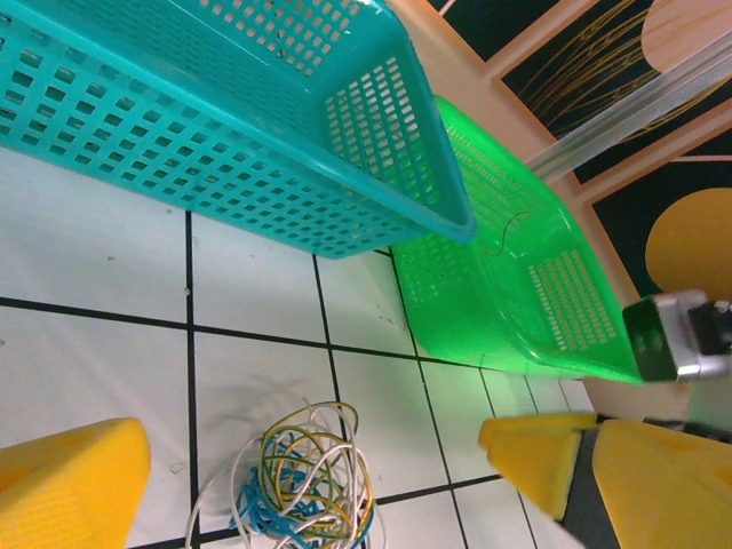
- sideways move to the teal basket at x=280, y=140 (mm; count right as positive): -37
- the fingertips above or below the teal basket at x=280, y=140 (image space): below
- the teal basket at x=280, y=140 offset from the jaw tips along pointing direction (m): 0.125
